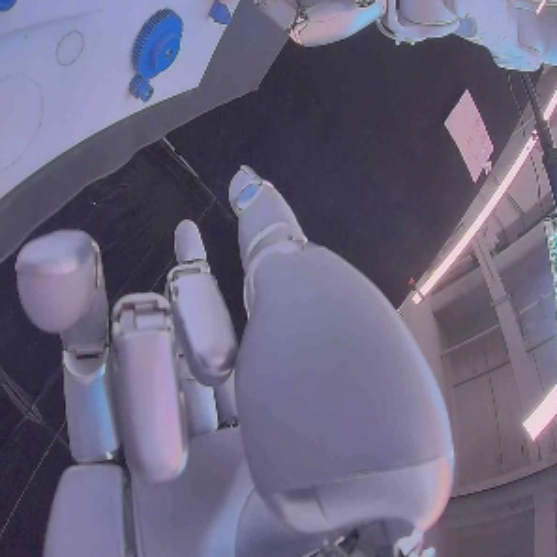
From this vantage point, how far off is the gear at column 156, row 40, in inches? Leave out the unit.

6.8

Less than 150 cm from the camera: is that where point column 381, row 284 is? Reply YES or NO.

YES

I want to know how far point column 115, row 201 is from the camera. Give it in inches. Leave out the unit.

27.6

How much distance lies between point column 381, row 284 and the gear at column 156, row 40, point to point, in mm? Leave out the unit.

1108

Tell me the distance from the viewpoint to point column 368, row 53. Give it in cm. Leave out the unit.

76.0

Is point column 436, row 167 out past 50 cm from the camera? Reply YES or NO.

YES

